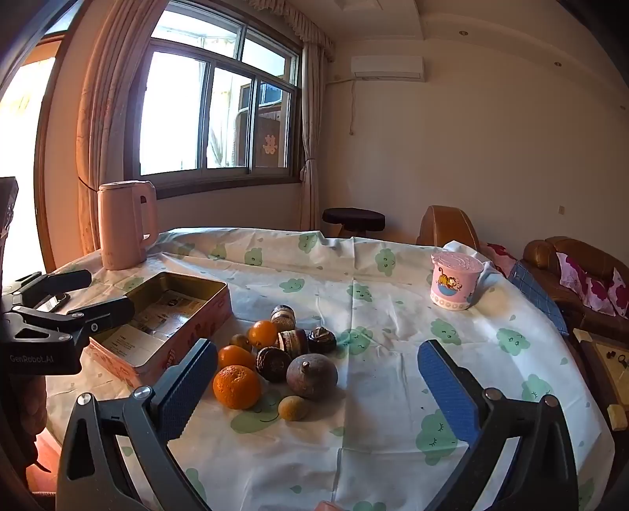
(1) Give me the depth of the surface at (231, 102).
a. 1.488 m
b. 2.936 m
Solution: a
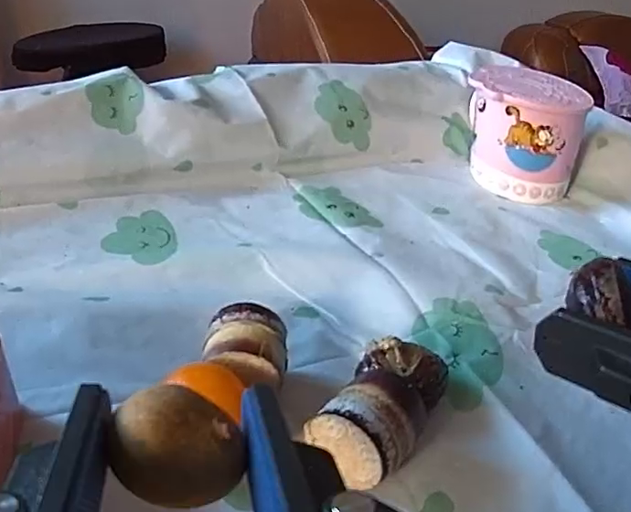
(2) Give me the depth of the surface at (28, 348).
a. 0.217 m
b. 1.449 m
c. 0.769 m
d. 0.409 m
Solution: a
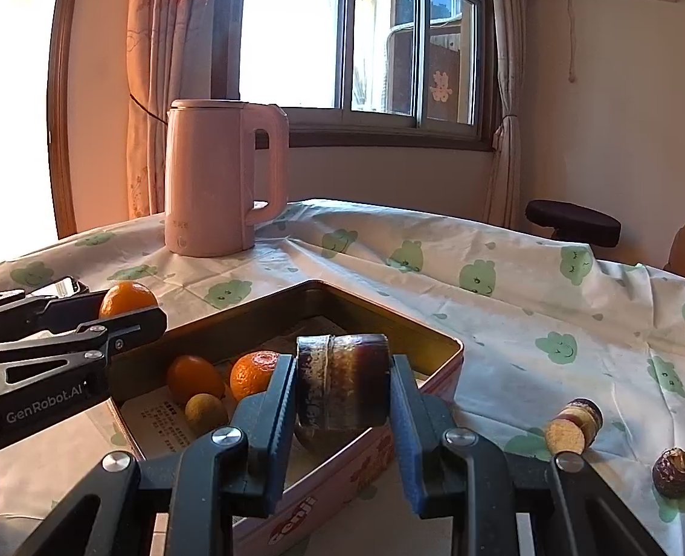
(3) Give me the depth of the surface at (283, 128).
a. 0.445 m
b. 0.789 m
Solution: a
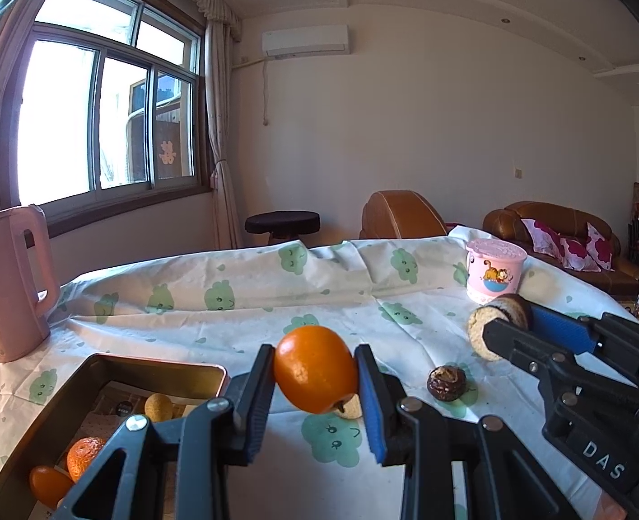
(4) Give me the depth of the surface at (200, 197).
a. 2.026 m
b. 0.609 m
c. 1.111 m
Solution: a
